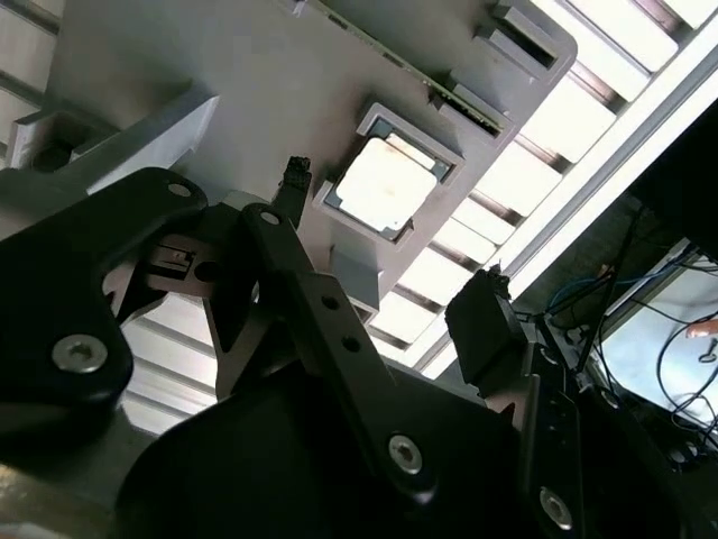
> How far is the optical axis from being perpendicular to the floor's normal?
55 deg
